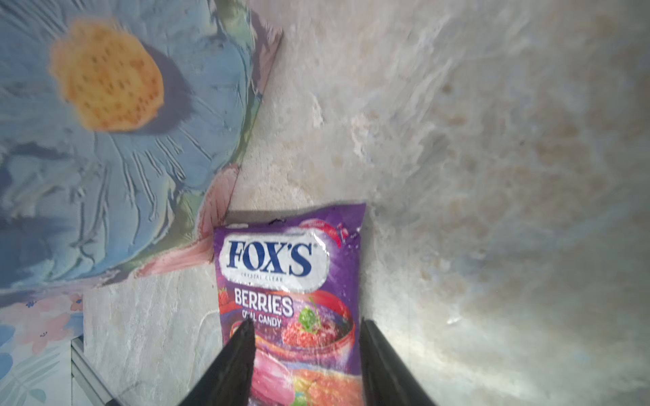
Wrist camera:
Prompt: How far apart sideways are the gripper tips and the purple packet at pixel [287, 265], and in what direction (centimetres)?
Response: About 1.1 cm to the left.

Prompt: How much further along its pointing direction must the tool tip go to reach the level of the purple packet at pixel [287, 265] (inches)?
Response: Still 2.1 in.

